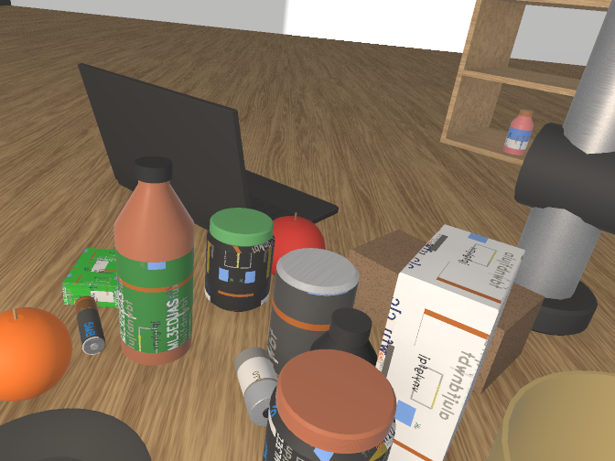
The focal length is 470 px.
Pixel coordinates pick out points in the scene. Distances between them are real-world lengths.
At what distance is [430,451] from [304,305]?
141mm

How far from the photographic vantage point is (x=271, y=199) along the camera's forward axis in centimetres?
79.5

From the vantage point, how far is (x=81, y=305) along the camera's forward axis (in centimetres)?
46.6

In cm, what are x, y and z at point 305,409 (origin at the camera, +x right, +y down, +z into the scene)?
(-0.1, 10.3, 27.3)

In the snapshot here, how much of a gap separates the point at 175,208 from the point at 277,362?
170 mm

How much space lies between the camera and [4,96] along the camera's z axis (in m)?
1.244

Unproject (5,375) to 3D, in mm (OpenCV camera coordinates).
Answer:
(-227, 109, 341)

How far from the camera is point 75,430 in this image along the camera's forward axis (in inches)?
13.64

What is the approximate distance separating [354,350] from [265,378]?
0.307 feet

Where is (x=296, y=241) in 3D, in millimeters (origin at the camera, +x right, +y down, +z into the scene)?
(-14, 12, 556)

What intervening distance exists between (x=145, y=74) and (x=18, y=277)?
1.435m

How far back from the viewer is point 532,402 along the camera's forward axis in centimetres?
32.3

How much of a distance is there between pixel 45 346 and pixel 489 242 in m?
0.349

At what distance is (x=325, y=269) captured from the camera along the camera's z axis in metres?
0.418

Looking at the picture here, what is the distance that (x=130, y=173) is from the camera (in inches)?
29.68

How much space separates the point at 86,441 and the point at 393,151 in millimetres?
1001

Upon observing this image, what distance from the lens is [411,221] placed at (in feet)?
2.675

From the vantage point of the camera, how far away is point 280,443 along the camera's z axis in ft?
0.916
